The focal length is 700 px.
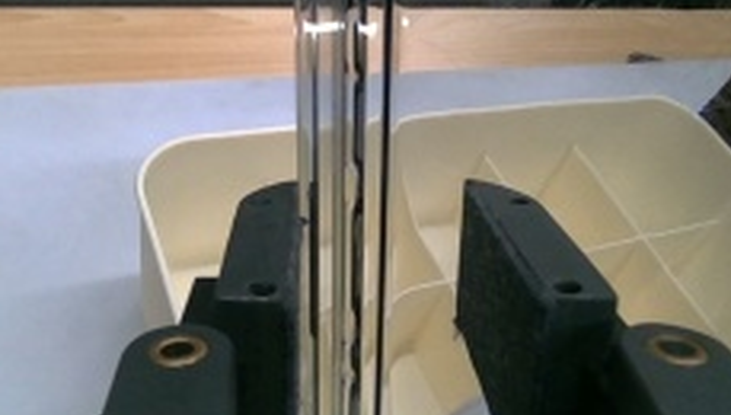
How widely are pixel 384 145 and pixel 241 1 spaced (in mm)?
1484

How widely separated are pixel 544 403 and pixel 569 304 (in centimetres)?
1.2

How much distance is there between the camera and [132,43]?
1.387 feet

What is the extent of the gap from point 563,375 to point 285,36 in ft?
1.384

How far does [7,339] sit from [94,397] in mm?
42

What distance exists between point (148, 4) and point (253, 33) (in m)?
1.040

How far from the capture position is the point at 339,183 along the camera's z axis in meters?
0.080

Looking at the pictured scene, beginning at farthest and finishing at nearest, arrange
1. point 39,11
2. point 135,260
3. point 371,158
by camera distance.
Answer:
point 39,11 → point 135,260 → point 371,158

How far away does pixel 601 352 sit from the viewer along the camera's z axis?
76 mm

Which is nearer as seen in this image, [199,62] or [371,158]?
[371,158]

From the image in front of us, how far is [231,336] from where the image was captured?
71 mm

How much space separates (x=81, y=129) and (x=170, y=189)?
0.114 metres

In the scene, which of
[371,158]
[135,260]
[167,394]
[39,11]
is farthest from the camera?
[39,11]

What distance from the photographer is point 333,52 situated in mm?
75

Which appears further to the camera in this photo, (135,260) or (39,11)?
(39,11)

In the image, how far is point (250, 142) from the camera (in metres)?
0.268

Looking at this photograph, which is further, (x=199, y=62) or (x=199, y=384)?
(x=199, y=62)

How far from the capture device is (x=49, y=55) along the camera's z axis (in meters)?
0.395

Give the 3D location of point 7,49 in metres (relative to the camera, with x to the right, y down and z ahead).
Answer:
(-0.209, -0.092, 0.387)

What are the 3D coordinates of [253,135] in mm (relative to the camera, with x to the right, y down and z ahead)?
(-44, -28, 266)

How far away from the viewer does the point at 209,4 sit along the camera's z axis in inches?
56.99

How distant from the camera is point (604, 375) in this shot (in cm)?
7.5

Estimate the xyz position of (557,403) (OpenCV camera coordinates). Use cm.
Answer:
(2.1, 2.2, 7.9)
